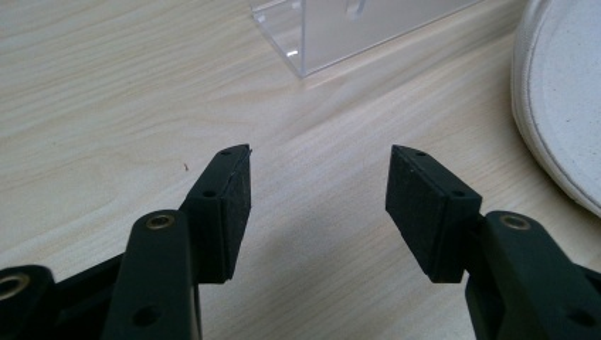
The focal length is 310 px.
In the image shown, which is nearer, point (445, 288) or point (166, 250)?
point (166, 250)

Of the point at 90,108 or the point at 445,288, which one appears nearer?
the point at 445,288

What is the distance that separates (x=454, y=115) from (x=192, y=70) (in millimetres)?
144

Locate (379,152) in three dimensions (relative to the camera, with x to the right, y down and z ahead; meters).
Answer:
(0.038, -0.009, 0.149)

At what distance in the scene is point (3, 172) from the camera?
0.464 feet

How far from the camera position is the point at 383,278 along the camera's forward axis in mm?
121

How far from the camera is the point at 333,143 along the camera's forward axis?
0.151 m

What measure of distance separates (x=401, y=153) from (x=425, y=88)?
9.1cm

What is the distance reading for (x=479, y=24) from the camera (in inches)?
7.58

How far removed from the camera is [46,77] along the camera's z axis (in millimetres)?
169

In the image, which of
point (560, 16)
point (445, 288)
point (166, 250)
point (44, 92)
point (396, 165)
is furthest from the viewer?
point (44, 92)

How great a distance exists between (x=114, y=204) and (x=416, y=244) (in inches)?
4.90

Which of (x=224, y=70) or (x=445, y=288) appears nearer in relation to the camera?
(x=445, y=288)

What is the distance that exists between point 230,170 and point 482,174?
11.9 cm

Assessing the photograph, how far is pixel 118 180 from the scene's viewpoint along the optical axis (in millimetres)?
140

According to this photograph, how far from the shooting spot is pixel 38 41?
18.1cm

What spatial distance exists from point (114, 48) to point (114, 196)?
9.7 cm

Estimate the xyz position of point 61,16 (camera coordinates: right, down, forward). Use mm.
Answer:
(-150, -97, 192)

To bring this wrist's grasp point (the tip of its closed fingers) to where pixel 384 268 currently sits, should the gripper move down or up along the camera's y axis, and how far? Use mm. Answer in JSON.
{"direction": "down", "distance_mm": 37}

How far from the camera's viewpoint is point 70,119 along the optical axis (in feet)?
0.510

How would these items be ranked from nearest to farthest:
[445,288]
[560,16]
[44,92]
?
[445,288] < [560,16] < [44,92]

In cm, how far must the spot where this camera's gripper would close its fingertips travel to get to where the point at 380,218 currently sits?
3.8

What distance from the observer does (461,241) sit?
0.076 m

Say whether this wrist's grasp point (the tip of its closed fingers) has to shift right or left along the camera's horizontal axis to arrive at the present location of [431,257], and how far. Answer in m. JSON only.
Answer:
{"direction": "right", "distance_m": 0.024}

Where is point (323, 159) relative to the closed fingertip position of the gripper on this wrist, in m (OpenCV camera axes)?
(0.001, -0.007, 0.035)

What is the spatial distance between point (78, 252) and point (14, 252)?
0.026 meters

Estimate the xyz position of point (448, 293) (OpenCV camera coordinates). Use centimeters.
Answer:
(5.7, 4.8, 11.9)
